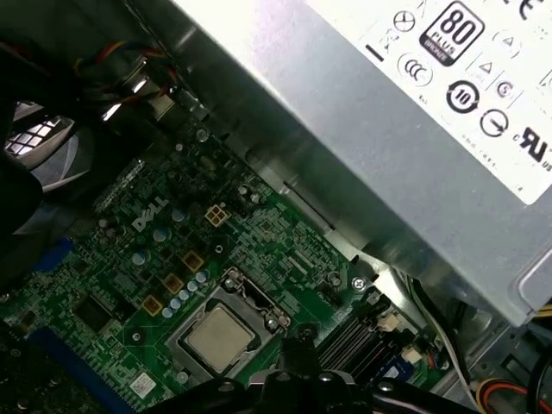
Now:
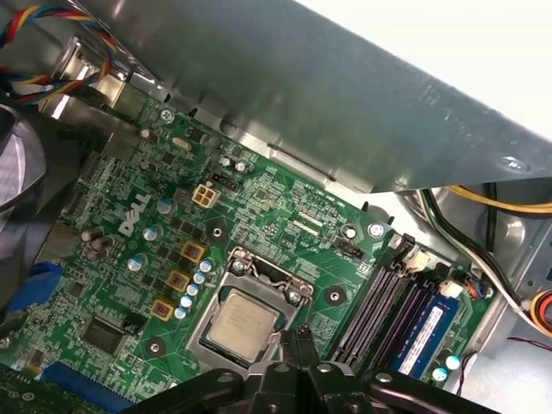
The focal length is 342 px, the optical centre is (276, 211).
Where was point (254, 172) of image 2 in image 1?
[265, 204]
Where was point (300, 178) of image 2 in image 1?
[304, 220]
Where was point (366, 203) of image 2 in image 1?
[357, 256]
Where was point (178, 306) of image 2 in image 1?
[167, 306]
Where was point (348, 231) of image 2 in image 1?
[334, 279]
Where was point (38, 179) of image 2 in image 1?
[81, 174]
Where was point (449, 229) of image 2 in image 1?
[424, 299]
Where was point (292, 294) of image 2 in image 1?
[271, 321]
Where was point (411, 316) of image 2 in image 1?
[371, 369]
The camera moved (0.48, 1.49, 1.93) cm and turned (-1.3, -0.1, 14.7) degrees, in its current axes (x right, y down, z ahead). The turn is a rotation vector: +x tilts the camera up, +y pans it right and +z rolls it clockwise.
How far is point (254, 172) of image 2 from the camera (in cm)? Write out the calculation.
In image 1: (265, 204)
Lens distortion: small
Without the rotation = (265, 204) rotated by (1.3, 0.1, -14.7) degrees = (263, 199)
Disparity in y = 199 - 172 = 27 px
Pixels from centre = 199 - 211 = -12 px
Depth = (focal length * move down - pixels from centre * move ahead) / disparity = (342 * 1.49 - (-12) * 1.93) / 27 = (509.58 - (-23.16)) / 27 = 532.74 / 27 = 19.7 cm
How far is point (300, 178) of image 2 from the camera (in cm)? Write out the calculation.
In image 1: (304, 220)
Lens distortion: small
Without the rotation = (304, 220) rotated by (1.3, 0.1, -14.7) degrees = (305, 205)
Disparity in y = 205 - 178 = 27 px
Pixels from centre = 205 - 211 = -6 px
Depth = (focal length * move down - pixels from centre * move ahead) / disparity = (342 * 1.49 - (-6) * 1.93) / 27 = (509.58 - (-11.58)) / 27 = 521.16 / 27 = 19.3 cm
